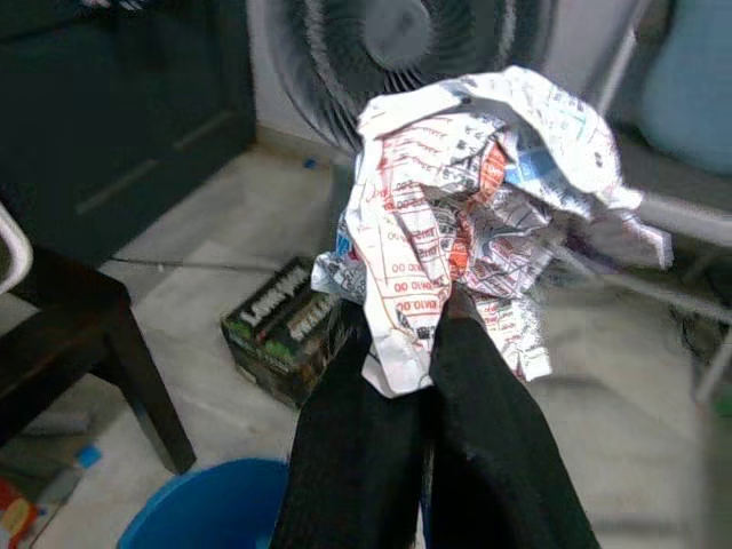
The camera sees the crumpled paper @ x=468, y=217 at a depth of nine centimetres.
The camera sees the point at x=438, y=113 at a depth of eight centimetres.
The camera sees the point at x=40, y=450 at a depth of eighty centimetres.
